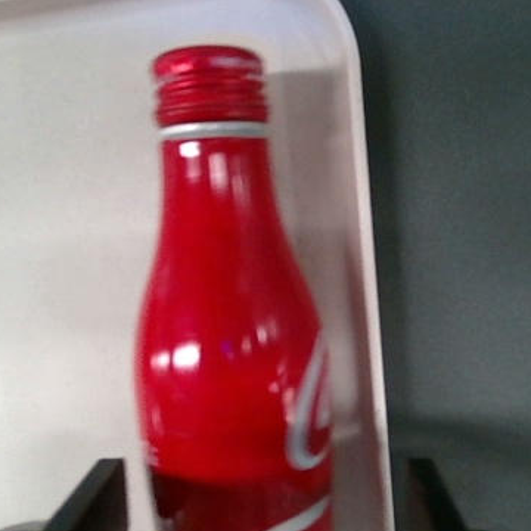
what sideways move puts the gripper in line with the bottle near (235, 400), in meters? Format: JSON Use signs: + is right.
Answer:
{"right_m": -0.004}
To aim at the bottle near (235, 400), must I shift up or down in what my camera sees? Format: JSON
Answer:
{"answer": "up"}
